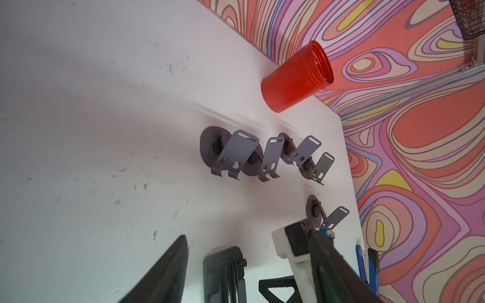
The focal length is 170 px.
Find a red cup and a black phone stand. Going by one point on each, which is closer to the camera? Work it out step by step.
Red cup: at (296, 79), depth ~ 40.3 cm
Black phone stand: at (224, 275), depth ~ 25.9 cm
Comparison: 25.9 < 40.3
Closer to the camera: black phone stand
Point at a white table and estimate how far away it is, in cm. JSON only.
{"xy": [79, 131], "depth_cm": 20.9}
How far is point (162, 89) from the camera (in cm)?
29.2
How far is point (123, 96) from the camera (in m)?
0.250
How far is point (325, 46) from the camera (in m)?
0.556
